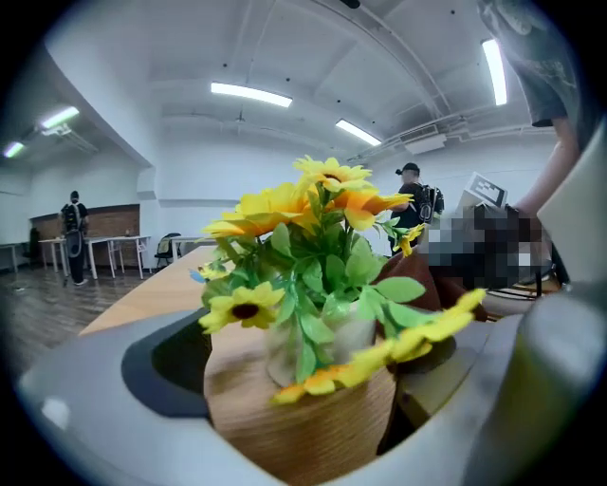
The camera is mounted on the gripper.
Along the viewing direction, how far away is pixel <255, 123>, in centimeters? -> It's 248.3 centimeters away.
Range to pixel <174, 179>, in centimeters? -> 218.8 centimeters, roughly.
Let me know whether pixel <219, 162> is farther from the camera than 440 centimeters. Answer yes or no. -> No
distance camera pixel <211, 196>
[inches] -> Somewhere near 102.0 inches.
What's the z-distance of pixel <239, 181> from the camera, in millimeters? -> About 2801 millimeters.
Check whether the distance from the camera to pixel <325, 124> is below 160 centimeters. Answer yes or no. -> No
